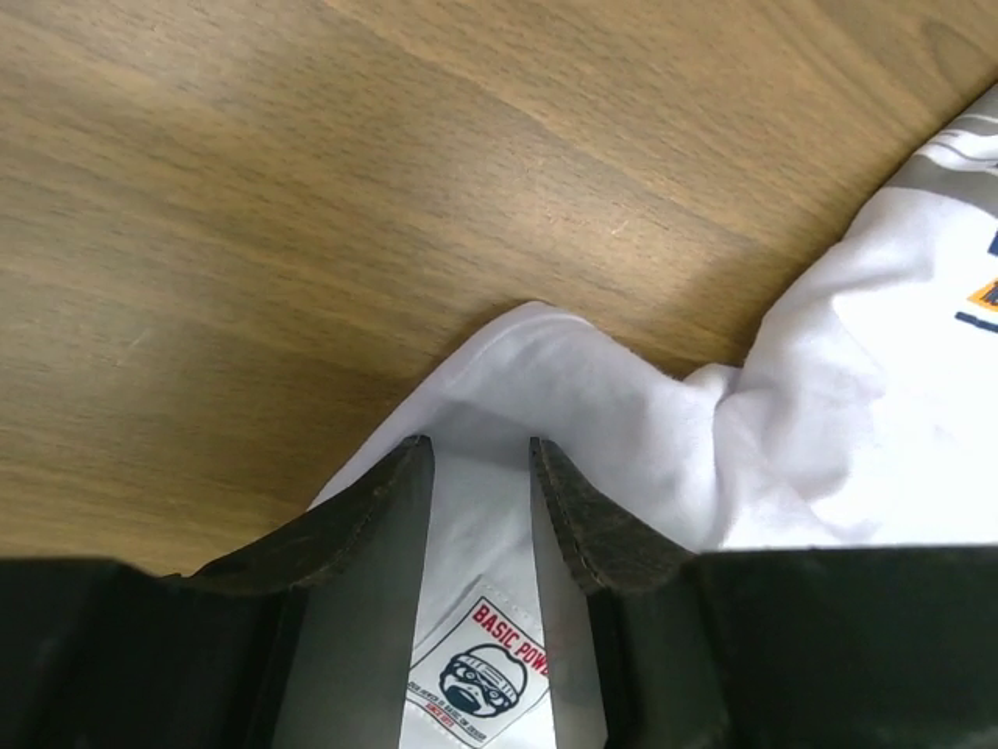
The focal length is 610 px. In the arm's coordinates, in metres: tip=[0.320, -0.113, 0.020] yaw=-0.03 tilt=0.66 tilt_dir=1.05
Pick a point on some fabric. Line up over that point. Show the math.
Fabric: pixel (850, 433)
Where the gripper would land: (479, 449)
Offset right in the picture ≈ 0.078 m
Offset up in the picture ≈ 0.006 m
Picture right, in the arm's axes = (cos(yaw), sin(yaw)) = (cos(-0.03), sin(-0.03)) = (1.000, -0.030)
Picture up, in the arm's axes = (-sin(yaw), cos(yaw)) = (0.030, 1.000)
Move = offset right · picture right + offset up · picture up = 0.078 · (1.000, -0.030) + 0.006 · (0.030, 1.000) = (0.078, 0.004) m
Target = tip + move = (0.320, -0.113) + (0.078, 0.004) = (0.398, -0.109) m
Distance to move = √(0.078² + 0.004²) = 0.078 m
Lined up before moving (within 0.02 m)? 0.078 ≥ 0.02, so no
